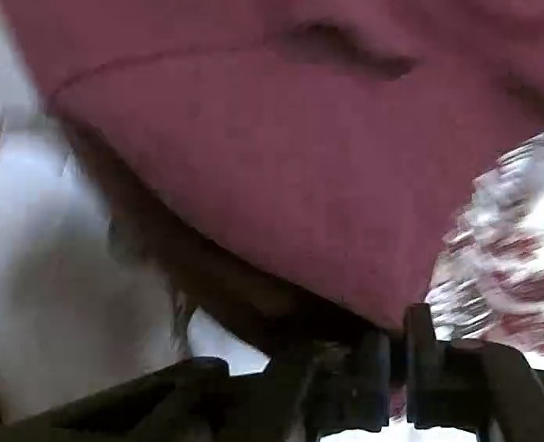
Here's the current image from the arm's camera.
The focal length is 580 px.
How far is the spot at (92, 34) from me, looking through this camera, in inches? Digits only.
7.1
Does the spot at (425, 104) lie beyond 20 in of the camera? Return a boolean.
False
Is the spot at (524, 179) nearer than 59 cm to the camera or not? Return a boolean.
True
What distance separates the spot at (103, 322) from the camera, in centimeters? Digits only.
17.5
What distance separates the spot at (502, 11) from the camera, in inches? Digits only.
14.2
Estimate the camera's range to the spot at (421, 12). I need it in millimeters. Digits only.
337
